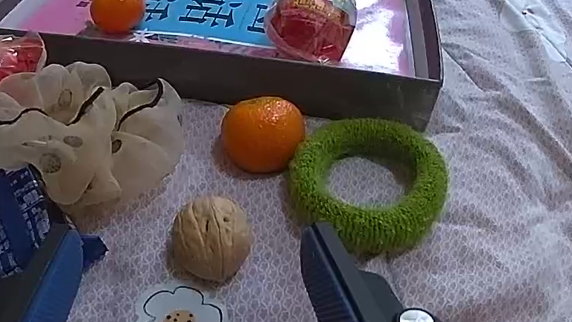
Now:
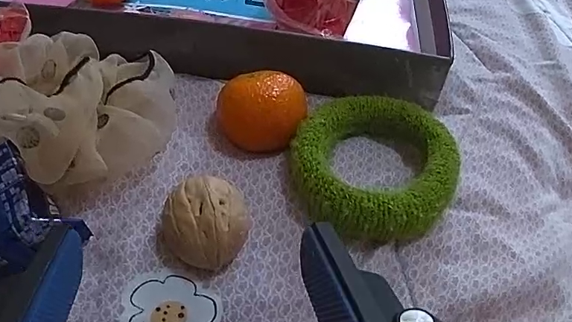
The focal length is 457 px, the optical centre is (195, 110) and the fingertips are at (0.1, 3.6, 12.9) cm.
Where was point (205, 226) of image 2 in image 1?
[211, 242]
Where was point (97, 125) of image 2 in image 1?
[111, 150]
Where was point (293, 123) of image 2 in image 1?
[291, 146]
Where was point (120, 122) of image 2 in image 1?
[132, 147]
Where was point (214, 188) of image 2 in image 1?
[219, 207]
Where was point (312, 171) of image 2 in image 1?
[308, 190]
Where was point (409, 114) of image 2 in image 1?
[400, 135]
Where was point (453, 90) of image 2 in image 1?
[445, 110]
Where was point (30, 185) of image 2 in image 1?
[50, 206]
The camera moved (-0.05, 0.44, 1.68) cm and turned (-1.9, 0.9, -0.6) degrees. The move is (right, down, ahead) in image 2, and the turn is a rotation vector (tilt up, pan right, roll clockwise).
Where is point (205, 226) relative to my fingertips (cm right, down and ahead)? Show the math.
In image 1: (211, 242)
Lens distortion: small
Without the rotation = (211, 242) rotated by (1.9, -0.9, 0.6) degrees = (202, 226)
Disparity in x = 202 − 205 = -3 px, too small to triangulate
Depth ≈ 15.6 cm
Right of the camera = (x − centre x) × depth / focal length = (205 − 195) × 15.6 / 457 = 0.3 cm
Down from the camera = (y − centre y) × depth / focal length = (226 − 110) × 15.6 / 457 = 4.0 cm
From the fingertips = (right, down, depth) − fingertips = (0.3, 4.0, 15.6) − (0.1, 3.6, 12.9) = (0.2, 0.4, 2.7) cm
Would closing now pinch that exact spot? no
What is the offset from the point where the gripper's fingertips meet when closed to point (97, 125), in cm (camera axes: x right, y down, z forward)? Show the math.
In image 1: (111, 150)
Lens distortion: small
Without the rotation = (111, 150) rotated by (1.9, -0.9, 0.6) degrees = (103, 134)
Disparity in y = 134 − 125 = 9 px, too small to triangulate
Depth ≈ 18.4 cm
Right of the camera = (x − centre x) × depth / focal length = (97 − 195) × 18.4 / 457 = -3.9 cm
Down from the camera = (y − centre y) × depth / focal length = (125 − 110) × 18.4 / 457 = 0.6 cm
From the fingertips = (right, down, depth) − fingertips = (-3.9, 0.6, 18.4) − (0.1, 3.6, 12.9) = (-4.0, -3.0, 5.5) cm
Would closing now pinch that exact spot? no
